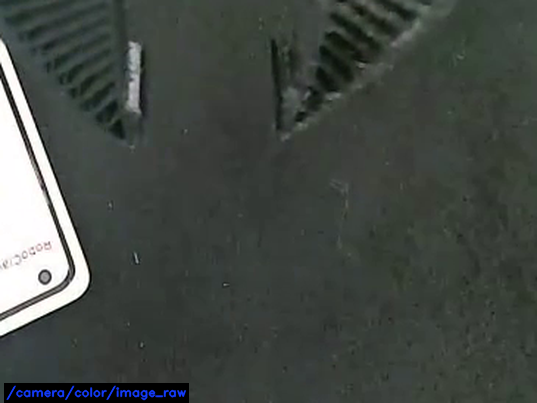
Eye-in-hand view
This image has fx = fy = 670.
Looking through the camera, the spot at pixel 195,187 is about 22.3 cm away.
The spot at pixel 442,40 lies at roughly 21.4 cm from the camera.
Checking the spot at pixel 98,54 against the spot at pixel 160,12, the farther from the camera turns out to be the spot at pixel 160,12.
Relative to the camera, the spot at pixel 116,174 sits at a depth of 22.8 cm.
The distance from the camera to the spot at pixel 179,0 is 23.2 cm.
